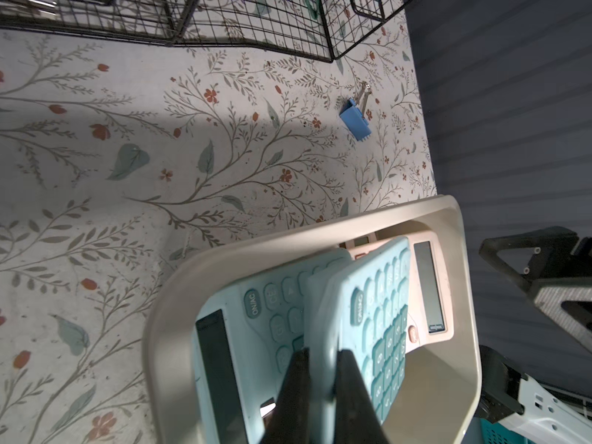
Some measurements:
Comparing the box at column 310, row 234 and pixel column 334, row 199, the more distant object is pixel column 334, row 199.
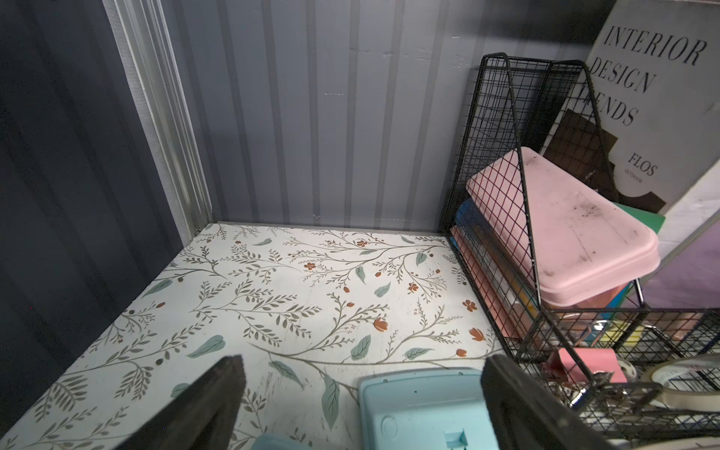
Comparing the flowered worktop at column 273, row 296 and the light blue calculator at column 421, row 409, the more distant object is the flowered worktop.
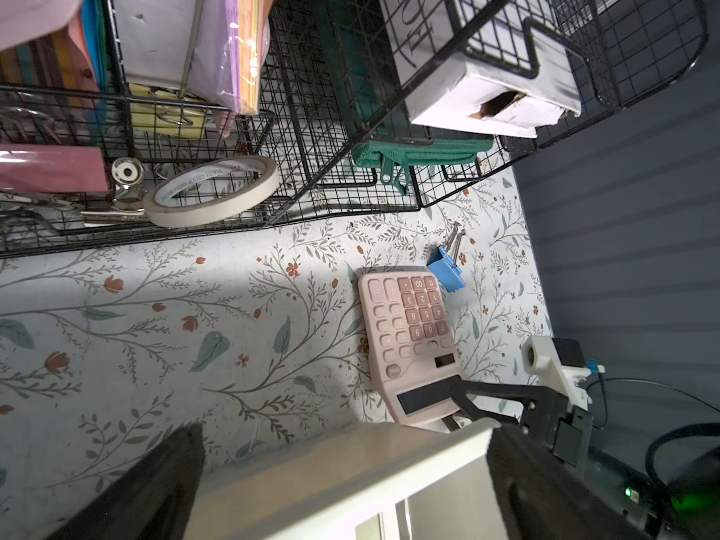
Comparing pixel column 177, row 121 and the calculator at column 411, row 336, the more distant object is the calculator at column 411, row 336.
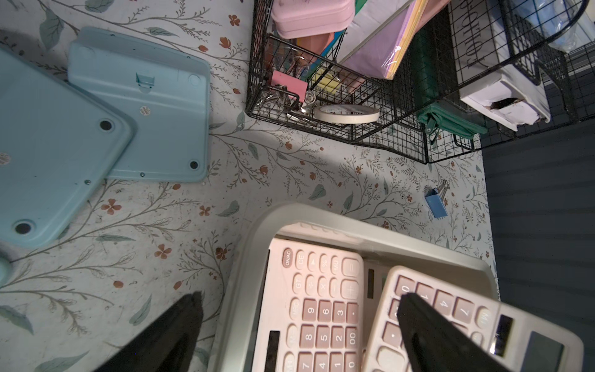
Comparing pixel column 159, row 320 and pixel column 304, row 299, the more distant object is pixel column 304, row 299.
